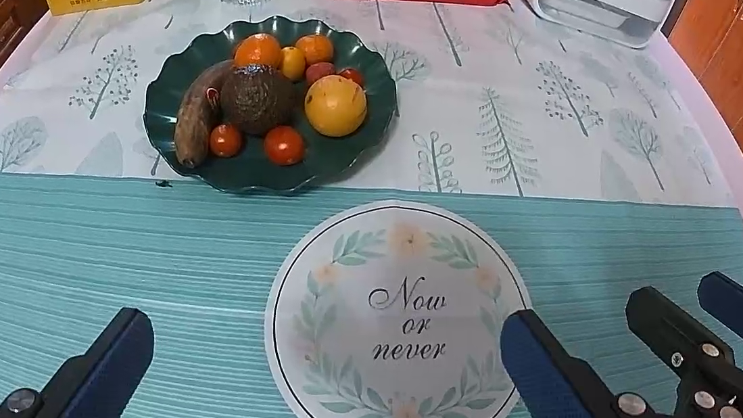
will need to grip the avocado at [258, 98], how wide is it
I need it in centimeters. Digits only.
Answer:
6.2
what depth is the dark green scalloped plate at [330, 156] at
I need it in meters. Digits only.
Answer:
0.361
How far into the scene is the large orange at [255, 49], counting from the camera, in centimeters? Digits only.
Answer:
37.1
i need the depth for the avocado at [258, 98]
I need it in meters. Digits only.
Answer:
0.335
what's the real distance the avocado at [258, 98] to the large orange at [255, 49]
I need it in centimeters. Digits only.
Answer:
6.8
